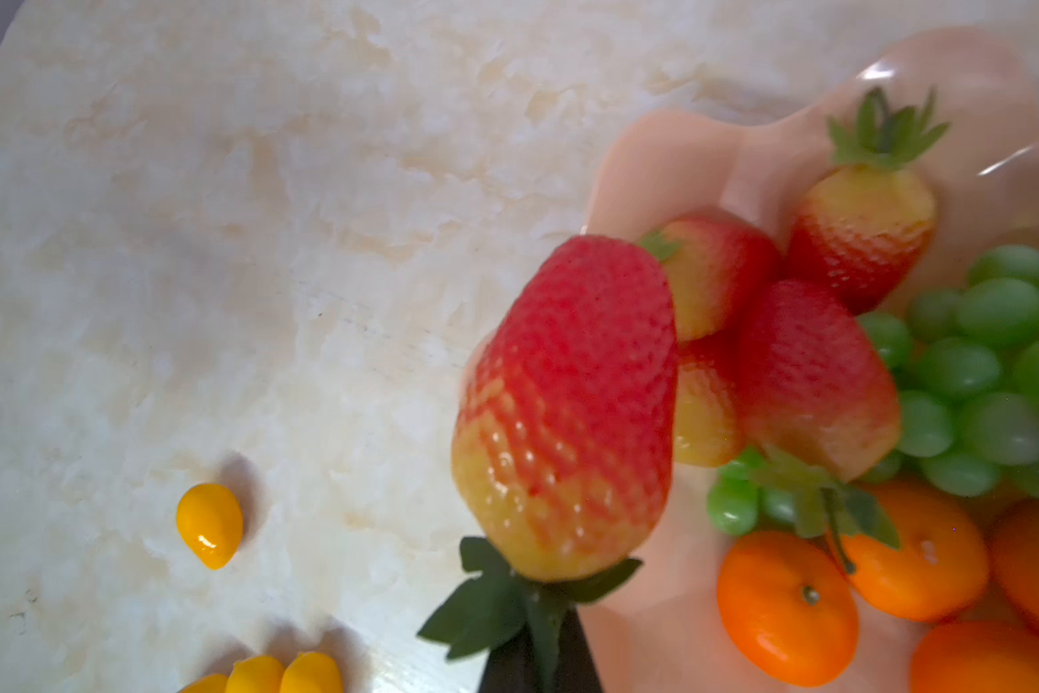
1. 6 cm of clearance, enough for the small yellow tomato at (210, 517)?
Yes.
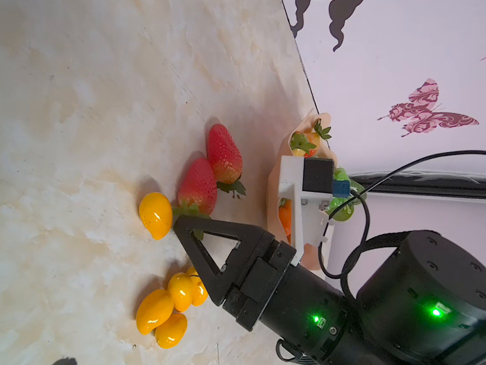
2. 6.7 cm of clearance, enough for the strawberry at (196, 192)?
Yes.
